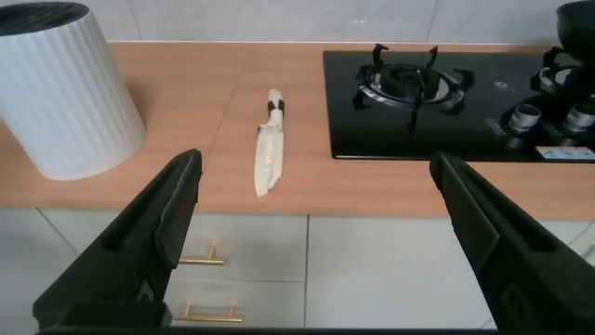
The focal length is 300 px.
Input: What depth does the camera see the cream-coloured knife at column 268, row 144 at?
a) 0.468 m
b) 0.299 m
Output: a) 0.468 m
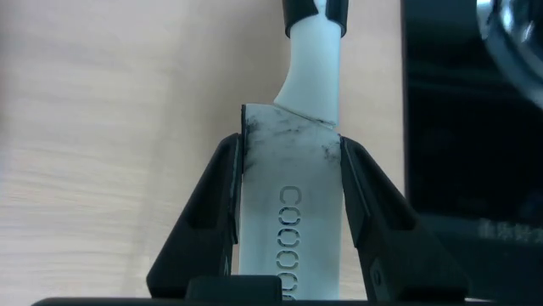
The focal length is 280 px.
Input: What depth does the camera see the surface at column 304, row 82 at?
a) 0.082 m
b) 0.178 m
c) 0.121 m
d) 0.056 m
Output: c) 0.121 m
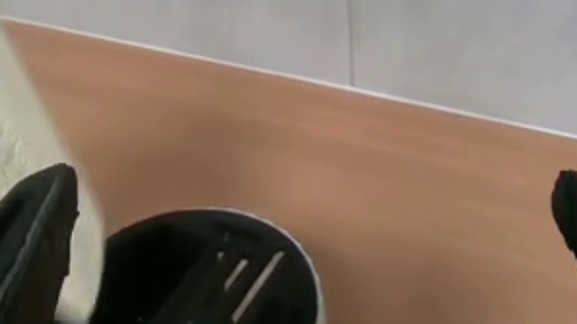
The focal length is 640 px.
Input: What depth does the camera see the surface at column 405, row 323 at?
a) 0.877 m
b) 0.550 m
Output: b) 0.550 m
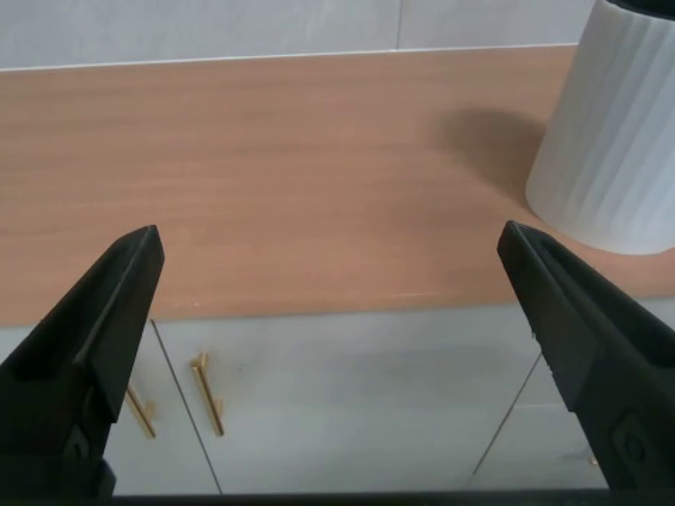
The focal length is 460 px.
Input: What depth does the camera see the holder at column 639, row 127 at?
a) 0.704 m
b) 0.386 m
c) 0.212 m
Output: b) 0.386 m
